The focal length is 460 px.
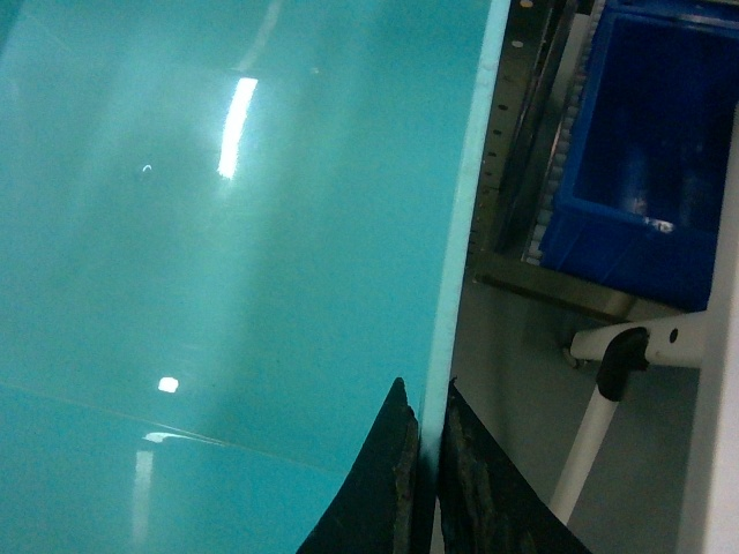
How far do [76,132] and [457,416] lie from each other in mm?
233

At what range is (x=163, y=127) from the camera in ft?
0.706

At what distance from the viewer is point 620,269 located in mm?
716

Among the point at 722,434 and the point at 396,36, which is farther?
the point at 722,434

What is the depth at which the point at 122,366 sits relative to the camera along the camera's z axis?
19.4cm

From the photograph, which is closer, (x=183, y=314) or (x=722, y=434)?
(x=183, y=314)

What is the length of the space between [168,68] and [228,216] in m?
0.083

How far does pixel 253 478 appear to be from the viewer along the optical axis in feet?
0.623

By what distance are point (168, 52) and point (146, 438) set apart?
0.179m

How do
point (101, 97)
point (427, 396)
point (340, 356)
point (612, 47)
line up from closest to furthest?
point (427, 396) < point (340, 356) < point (101, 97) < point (612, 47)

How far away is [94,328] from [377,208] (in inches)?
5.24

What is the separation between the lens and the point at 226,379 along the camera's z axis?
18.9 centimetres

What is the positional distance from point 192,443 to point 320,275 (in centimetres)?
8.6

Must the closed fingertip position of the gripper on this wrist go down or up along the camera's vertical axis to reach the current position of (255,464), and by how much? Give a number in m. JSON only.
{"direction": "down", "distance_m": 0.049}

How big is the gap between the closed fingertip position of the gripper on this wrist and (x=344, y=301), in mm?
91

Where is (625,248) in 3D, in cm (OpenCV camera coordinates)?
(34.6, -5.3, 64.7)

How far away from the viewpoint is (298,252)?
0.639ft

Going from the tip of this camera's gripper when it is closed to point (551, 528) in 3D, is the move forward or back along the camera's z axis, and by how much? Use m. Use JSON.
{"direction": "back", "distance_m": 0.038}

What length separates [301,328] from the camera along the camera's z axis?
189 mm

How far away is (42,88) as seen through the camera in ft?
0.746

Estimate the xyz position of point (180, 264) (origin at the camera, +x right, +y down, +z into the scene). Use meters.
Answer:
(-0.087, -0.010, 0.202)

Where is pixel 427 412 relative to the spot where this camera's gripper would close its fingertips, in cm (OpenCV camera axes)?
(0.0, 0.0, -1.8)

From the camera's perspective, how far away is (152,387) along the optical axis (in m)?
0.191

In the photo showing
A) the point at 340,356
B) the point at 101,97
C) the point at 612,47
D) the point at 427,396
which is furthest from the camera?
the point at 612,47

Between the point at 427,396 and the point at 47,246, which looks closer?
the point at 427,396

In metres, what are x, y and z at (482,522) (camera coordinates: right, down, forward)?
(0.014, 0.033, 0.064)

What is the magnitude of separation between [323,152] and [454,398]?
143 millimetres
